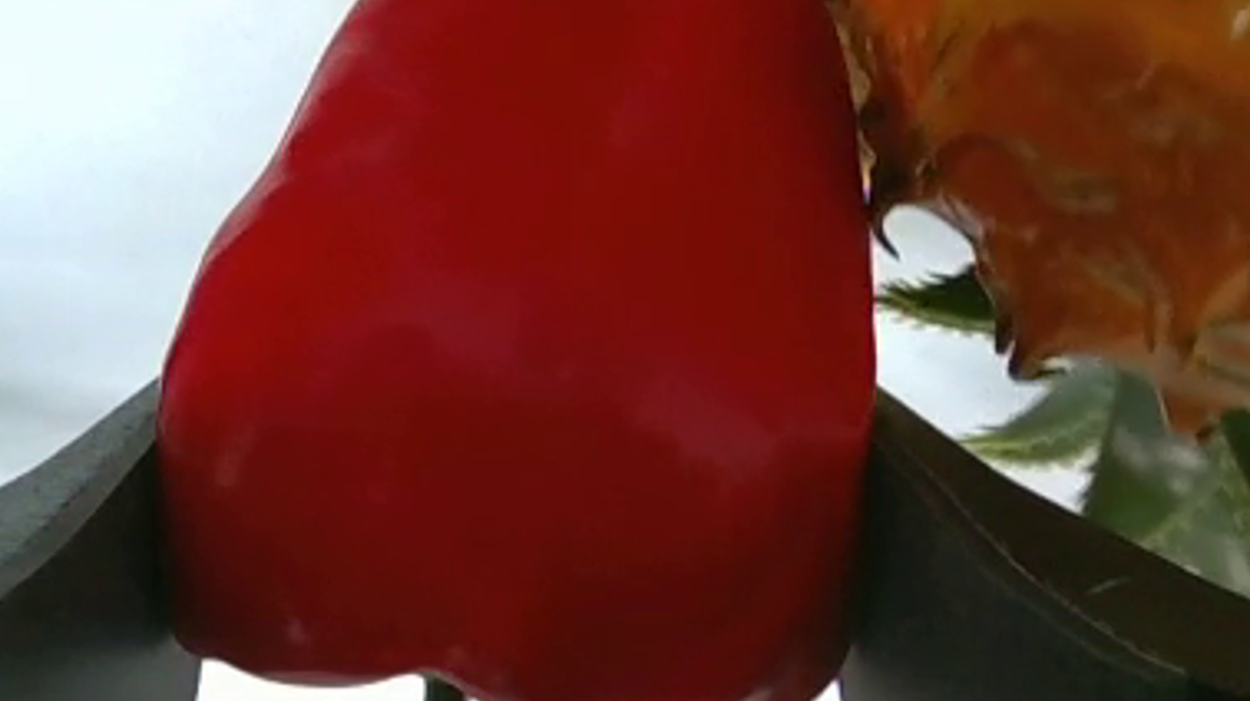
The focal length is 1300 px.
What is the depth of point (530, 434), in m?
0.10
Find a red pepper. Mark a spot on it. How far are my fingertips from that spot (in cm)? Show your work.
Where the fingertips would meet: at (523, 378), depth ≈ 14.9 cm
Red pepper: at (514, 405), depth ≈ 10.5 cm
Ahead = object depth − fingertip depth = 10.5 − 14.9 = -4.4 cm
Right of the fingertips ≈ 0.0 cm
Down from the fingertips ≈ -0.3 cm
Distance = √(ahead² + right² + down²) = √((-4.4)² + 0.0² + (-0.3)²) = 4.4 cm
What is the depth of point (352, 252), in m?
0.11
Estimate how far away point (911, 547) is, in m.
0.10
